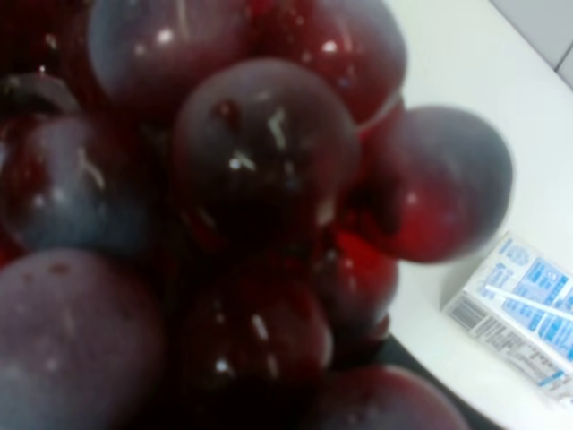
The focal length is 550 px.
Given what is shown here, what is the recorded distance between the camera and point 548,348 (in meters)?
0.30

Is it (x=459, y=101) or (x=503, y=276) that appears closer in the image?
(x=503, y=276)

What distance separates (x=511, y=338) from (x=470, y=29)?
0.29 metres

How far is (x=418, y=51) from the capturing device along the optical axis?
0.46 metres

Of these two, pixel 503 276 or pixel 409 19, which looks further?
pixel 409 19

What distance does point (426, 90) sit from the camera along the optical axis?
0.44 m

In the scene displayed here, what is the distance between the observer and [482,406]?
326mm

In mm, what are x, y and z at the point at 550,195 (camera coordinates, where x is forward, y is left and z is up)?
(401, -186, 22)

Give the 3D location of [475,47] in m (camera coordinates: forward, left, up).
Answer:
(0.471, -0.156, 0.153)

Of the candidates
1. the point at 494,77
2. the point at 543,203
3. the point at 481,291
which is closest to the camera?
the point at 481,291

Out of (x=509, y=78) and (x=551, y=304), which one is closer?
(x=551, y=304)

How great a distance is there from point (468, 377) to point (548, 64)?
0.28 metres

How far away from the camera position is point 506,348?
0.32m

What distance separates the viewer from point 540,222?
0.39 meters

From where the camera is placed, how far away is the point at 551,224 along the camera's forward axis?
38.7cm

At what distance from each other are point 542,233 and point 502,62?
16.4 centimetres

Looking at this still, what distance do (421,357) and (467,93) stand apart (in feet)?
0.73

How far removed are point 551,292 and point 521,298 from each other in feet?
0.06

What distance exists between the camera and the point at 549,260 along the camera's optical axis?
32.5cm

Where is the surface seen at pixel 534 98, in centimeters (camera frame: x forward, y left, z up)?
(44.6, -19.5, 10.3)

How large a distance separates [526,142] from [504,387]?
0.631 feet

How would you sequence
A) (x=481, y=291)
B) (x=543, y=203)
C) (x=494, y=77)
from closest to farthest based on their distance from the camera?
(x=481, y=291) < (x=543, y=203) < (x=494, y=77)

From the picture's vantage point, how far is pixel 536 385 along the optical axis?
32.6 cm
